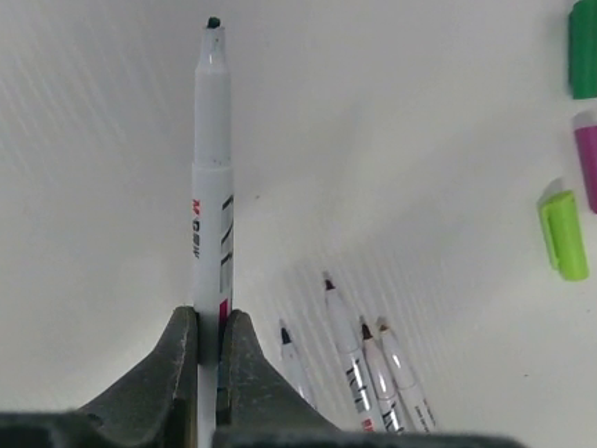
**Question:** Depth-wise, the surface at (x=58, y=24) or the surface at (x=529, y=278): which comes first?
**Answer:** The surface at (x=58, y=24).

**Question:** Q: distance between the surface at (x=478, y=98) and the surface at (x=281, y=109)?
**Answer:** 3.5 inches.

**Question:** depth from camera for the surface at (x=405, y=125)
**Answer:** 9.5 inches.

**Question:** Find the depth of the surface at (x=299, y=349).
**Answer:** 9.4 inches.

**Question:** Give the depth of the surface at (x=358, y=96) relative to the camera.
**Answer:** 9.2 inches.

**Question:** What's the camera's distance to the surface at (x=478, y=98)?
**Answer:** 9.8 inches.

